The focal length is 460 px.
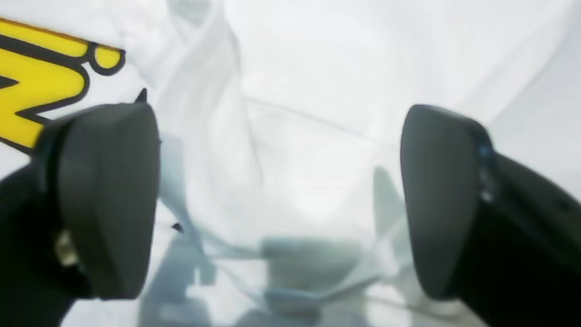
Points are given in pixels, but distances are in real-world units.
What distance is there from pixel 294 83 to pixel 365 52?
0.03 meters

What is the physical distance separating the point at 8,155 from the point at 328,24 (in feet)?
0.51

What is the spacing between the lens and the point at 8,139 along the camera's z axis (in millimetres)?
214

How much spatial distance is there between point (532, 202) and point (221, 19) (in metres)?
0.16

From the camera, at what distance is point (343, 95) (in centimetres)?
19.0

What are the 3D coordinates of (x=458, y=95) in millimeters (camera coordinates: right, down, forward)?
(67, -27, 182)

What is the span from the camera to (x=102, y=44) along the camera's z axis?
0.686ft

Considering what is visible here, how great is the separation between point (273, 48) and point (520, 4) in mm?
100

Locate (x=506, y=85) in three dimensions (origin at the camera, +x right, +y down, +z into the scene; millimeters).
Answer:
(85, -31, 178)

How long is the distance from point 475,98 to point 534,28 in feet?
0.12

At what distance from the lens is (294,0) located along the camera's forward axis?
19.3 cm

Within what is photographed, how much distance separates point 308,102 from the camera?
18.5 cm

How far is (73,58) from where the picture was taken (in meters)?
0.21

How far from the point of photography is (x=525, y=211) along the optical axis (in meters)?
0.07

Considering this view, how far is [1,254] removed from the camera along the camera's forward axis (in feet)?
0.22

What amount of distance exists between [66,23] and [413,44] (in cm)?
15.3

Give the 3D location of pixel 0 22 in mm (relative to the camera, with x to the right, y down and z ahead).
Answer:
(-133, -65, 215)

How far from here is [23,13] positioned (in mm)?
211
